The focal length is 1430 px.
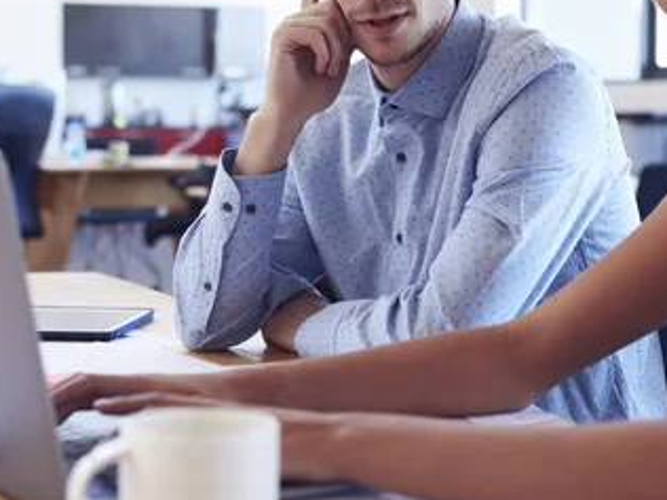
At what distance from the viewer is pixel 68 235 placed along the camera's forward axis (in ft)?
24.5

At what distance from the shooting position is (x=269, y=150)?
1.75 meters

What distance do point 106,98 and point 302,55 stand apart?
1039 centimetres

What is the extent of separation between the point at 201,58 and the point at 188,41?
6.9 inches

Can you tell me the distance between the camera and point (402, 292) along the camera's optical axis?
1568 millimetres

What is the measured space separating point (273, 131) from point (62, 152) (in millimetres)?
7455

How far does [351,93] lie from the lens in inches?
74.9

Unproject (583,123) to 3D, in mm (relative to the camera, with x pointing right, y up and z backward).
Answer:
(290, 147, -1656)

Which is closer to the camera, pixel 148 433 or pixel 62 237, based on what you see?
pixel 148 433

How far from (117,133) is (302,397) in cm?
972

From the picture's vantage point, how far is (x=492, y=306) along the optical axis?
1.53m

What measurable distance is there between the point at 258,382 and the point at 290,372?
32mm

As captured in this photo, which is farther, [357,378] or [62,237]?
[62,237]

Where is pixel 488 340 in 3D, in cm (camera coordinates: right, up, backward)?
(14, -8, -125)

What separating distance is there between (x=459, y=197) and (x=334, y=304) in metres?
0.20

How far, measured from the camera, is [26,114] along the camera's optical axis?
7.00m

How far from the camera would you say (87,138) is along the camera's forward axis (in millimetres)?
10557

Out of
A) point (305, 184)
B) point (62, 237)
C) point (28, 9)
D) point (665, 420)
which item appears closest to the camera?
point (665, 420)

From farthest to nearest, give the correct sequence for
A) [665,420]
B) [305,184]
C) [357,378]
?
[305,184] > [357,378] > [665,420]

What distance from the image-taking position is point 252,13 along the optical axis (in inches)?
475

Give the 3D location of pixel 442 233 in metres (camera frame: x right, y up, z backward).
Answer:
(0.13, 0.02, -1.72)

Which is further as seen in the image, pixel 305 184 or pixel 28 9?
pixel 28 9

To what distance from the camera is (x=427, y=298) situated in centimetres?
152
